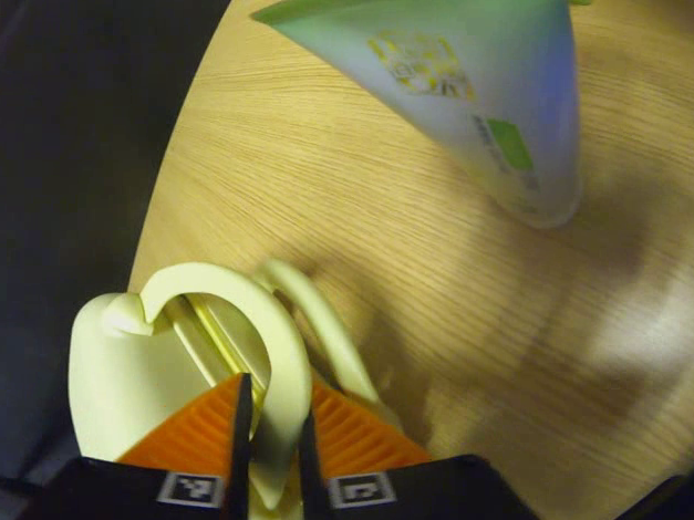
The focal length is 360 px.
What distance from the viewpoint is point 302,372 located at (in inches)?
4.75

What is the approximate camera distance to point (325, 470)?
8.1 cm

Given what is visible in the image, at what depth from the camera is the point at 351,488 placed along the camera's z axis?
0.227ft

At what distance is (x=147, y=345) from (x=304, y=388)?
3.91 inches

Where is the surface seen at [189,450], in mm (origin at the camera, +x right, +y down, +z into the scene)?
(-40, 63, 79)

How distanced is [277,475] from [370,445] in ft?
0.130

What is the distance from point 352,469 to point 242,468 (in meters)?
0.029

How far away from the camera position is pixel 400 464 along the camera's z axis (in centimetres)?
8.5

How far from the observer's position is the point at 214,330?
7.12 inches

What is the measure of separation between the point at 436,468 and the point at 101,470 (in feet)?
0.275

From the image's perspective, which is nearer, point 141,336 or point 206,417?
point 206,417

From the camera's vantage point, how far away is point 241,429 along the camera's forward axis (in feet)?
0.315

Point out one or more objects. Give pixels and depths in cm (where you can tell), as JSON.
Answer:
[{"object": "wooden table", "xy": [339, 188]}, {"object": "green-and-white skin care tube", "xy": [472, 78]}, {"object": "cream suitcase", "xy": [140, 365], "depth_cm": 15.0}]

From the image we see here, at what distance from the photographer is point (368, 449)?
9.2 cm

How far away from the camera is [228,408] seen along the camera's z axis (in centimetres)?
10.7

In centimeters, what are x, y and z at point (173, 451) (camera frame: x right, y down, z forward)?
(-4.4, 6.3, 7.7)
